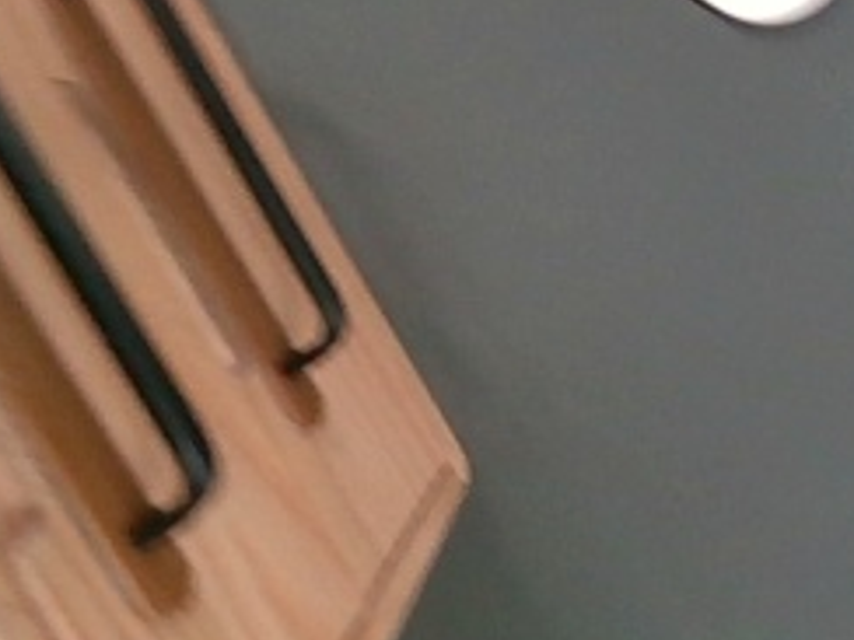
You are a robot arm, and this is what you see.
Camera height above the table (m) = 0.60
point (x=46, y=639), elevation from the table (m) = 0.32
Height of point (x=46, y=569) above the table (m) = 0.31
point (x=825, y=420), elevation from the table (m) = 0.00
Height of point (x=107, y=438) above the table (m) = 0.26
